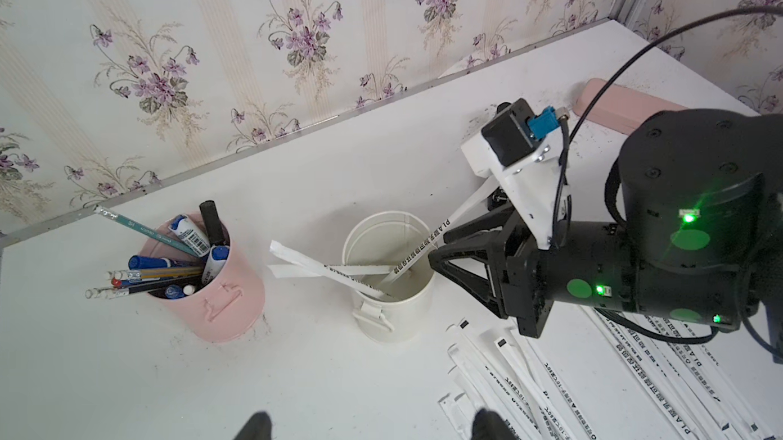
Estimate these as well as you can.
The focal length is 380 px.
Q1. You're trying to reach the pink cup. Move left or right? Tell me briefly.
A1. Left, as far as I can tell.

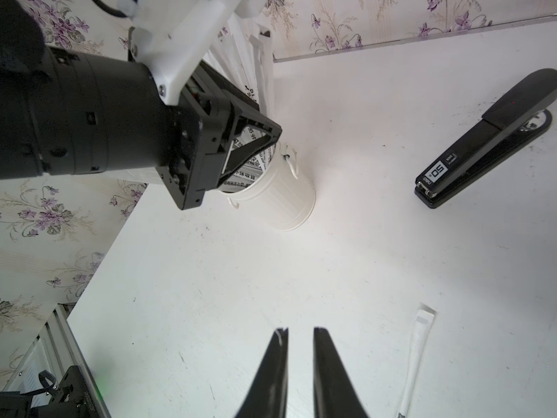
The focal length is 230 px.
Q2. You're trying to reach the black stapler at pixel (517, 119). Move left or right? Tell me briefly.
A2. Right, as far as I can tell.

